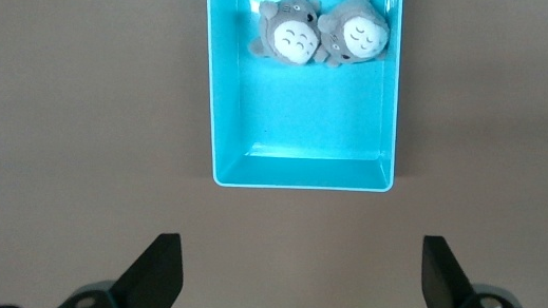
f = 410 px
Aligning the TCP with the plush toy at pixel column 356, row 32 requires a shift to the right.
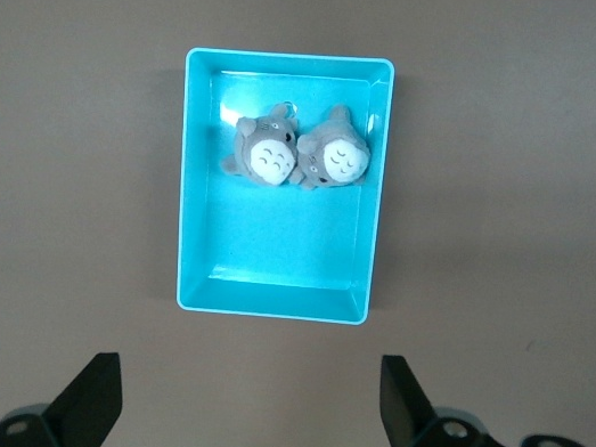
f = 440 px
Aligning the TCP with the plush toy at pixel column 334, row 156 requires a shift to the right.
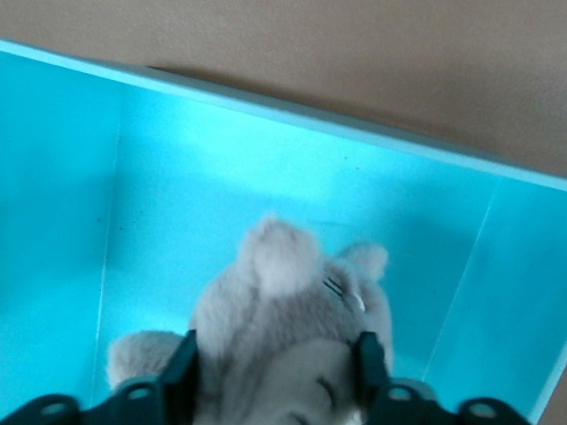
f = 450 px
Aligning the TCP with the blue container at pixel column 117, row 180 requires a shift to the left.
